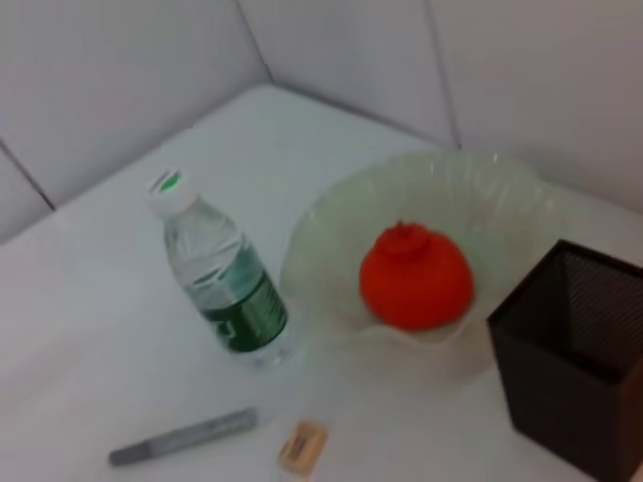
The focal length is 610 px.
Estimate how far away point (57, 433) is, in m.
0.51
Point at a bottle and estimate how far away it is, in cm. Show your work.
Position in the image: (215, 263)
Endpoints: (187, 293), (252, 246)
Span in the image = sqrt((252 - 187)^2 + (293 - 246)^2) = 80 px
Actual span: about 5.7 cm
Distance from the camera = focal length * actual span / span in the image = 610 * 5.7 / 80 = 43.5 cm
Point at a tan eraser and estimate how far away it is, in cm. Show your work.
Position in the image: (299, 454)
Endpoints: (289, 440), (319, 455)
Span in the image = sqrt((319 - 289)^2 + (455 - 440)^2) = 34 px
Actual span: about 2.3 cm
Distance from the camera = focal length * actual span / span in the image = 610 * 2.3 / 34 = 41.3 cm
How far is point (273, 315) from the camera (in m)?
0.46
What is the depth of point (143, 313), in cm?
58.7
